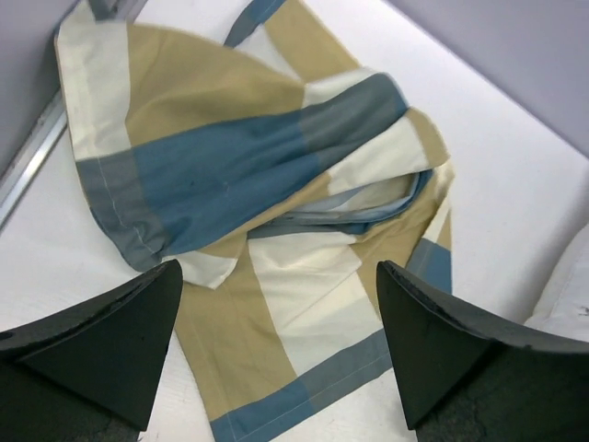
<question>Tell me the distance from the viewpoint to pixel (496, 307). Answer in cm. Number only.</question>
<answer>57.1</answer>
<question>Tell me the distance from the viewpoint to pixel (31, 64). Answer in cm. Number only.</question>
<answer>34.8</answer>
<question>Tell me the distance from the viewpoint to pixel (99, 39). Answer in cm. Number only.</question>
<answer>37.1</answer>
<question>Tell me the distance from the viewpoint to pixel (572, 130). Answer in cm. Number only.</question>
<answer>63.0</answer>
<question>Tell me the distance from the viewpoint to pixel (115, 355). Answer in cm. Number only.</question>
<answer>9.4</answer>
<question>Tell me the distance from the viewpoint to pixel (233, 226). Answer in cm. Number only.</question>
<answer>33.6</answer>
